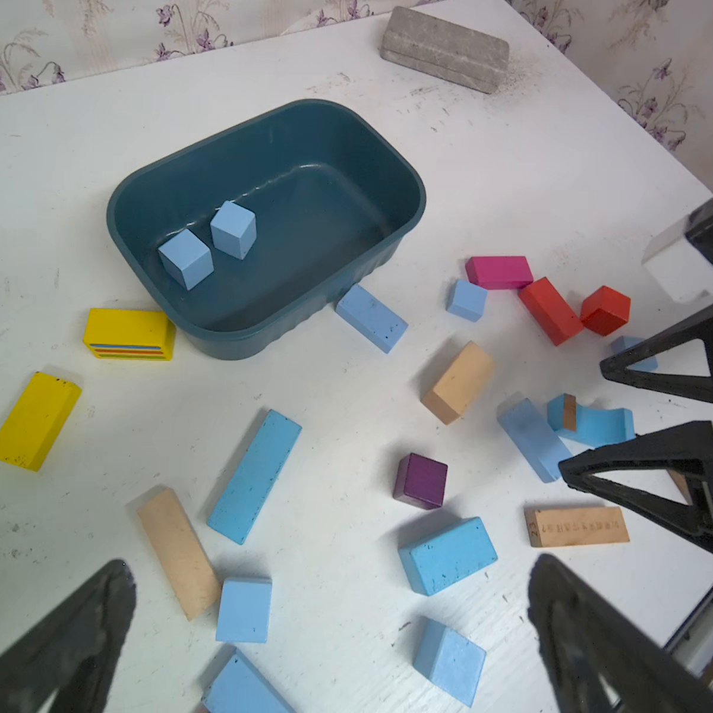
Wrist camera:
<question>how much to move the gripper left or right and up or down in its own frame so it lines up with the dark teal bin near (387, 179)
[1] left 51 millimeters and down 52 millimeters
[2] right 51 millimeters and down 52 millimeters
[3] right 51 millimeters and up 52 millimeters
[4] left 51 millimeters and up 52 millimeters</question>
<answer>3</answer>
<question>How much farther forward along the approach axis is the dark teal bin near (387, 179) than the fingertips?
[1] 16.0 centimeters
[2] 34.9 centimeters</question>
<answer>2</answer>
